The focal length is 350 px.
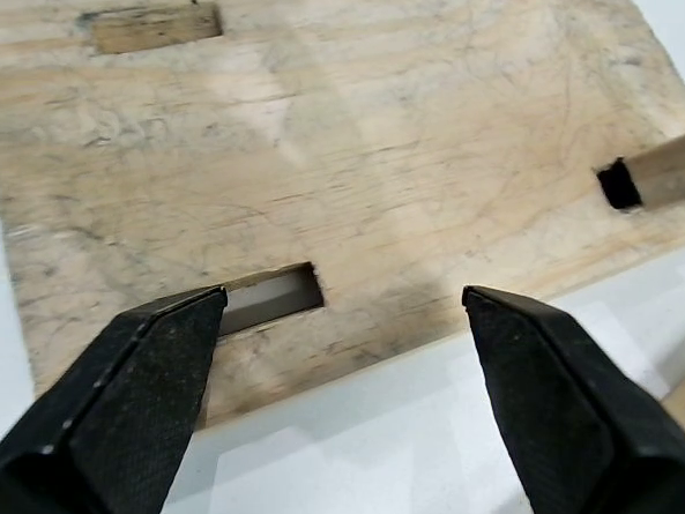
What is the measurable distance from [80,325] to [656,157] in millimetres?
187

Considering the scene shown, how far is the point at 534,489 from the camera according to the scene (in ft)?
0.21

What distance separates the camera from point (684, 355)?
0.13m

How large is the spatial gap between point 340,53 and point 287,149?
43 millimetres

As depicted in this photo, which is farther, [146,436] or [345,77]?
[345,77]

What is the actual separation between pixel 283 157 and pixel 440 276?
2.45 inches

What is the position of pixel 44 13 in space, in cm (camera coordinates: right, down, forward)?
(-9.1, -7.5, 11.1)

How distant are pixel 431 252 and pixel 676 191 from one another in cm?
9.1

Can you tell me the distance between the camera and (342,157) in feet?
0.37

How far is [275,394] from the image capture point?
0.312 feet

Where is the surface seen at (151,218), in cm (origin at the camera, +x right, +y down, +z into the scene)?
(-5.3, -1.0, 9.9)

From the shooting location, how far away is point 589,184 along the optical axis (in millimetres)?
133

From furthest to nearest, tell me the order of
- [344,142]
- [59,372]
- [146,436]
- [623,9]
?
[623,9], [344,142], [59,372], [146,436]

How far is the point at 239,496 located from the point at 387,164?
111 millimetres

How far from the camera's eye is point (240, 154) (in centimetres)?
10.9

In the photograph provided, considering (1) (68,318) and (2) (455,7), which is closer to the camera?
(1) (68,318)

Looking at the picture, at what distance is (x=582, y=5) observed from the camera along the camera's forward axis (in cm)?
15.7

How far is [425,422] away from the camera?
0.11 m

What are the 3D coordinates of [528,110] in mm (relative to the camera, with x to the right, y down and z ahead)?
(70, -55, 136)

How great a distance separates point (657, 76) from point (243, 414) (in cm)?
21.2

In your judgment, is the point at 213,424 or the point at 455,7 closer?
the point at 213,424

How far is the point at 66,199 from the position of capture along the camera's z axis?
0.319 ft

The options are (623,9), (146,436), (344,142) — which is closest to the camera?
(146,436)
